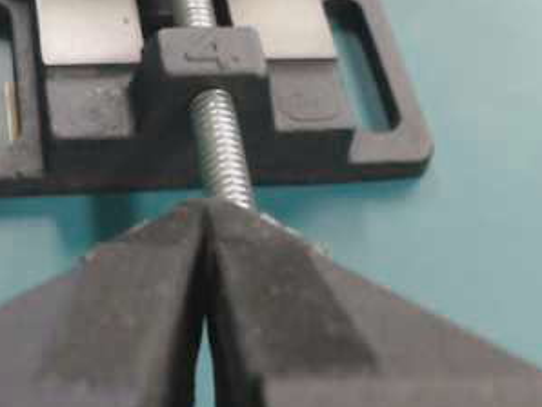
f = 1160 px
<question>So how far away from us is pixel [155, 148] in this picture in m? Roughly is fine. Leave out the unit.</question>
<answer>0.37</answer>
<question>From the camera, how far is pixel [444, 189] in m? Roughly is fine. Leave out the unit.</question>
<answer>0.41</answer>
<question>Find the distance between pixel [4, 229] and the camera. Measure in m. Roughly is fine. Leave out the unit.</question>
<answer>0.36</answer>
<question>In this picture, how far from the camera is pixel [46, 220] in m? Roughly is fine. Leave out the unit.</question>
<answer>0.37</answer>
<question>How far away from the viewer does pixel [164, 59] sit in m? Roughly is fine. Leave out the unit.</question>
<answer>0.35</answer>
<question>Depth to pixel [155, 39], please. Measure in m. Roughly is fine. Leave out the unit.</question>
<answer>0.36</answer>
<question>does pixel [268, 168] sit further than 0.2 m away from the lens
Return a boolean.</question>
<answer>true</answer>
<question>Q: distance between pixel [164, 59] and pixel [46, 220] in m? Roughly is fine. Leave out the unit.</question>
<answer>0.07</answer>
